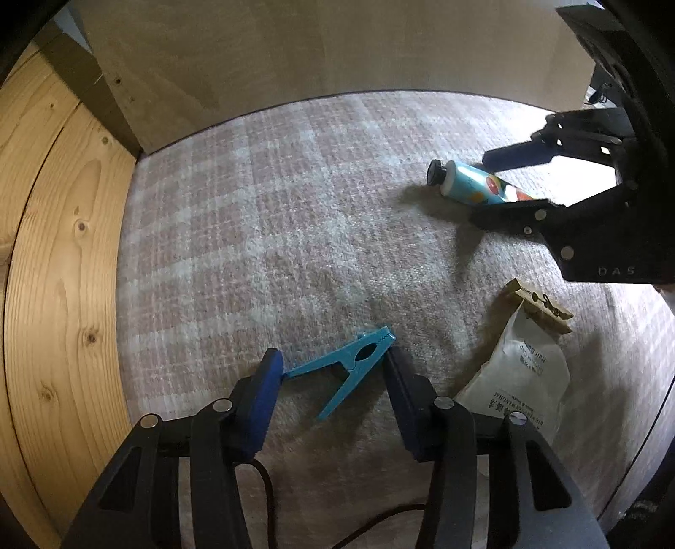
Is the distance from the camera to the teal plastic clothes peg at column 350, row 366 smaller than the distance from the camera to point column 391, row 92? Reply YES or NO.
YES.
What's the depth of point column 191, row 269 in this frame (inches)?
Approximately 5.4 inches.
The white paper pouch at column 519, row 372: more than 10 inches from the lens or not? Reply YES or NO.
NO.
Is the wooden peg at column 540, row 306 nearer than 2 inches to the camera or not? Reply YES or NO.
NO.
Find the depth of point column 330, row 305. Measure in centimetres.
That's 13.0 centimetres.
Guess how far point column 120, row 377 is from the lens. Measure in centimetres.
About 12.1 centimetres.
